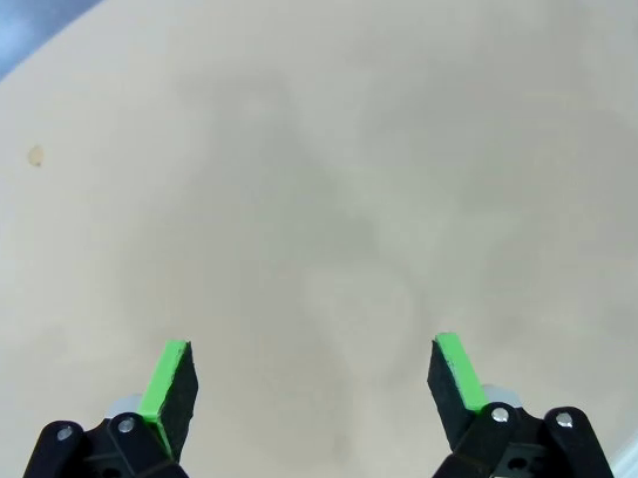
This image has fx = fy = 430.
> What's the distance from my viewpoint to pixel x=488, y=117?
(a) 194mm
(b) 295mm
b
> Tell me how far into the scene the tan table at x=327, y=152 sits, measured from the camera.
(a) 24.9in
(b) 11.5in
b
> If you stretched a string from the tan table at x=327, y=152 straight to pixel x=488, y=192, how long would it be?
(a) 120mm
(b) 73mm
a
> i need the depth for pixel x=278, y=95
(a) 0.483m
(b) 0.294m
b
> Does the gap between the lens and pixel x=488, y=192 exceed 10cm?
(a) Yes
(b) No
a
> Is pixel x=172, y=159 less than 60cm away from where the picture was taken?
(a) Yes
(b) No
a
